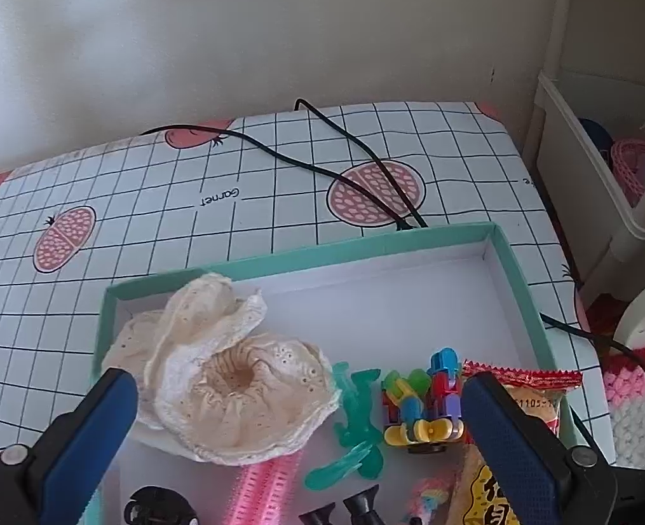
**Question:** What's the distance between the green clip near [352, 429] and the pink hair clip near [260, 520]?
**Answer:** Around 2.2 inches, point to point.

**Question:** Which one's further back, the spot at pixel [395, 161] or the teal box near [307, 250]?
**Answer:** The spot at pixel [395, 161] is the more distant one.

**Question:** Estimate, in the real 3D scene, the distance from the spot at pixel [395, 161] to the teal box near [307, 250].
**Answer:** That's roughly 4.6 inches.

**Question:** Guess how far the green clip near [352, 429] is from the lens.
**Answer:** Depth: 6.2 inches.

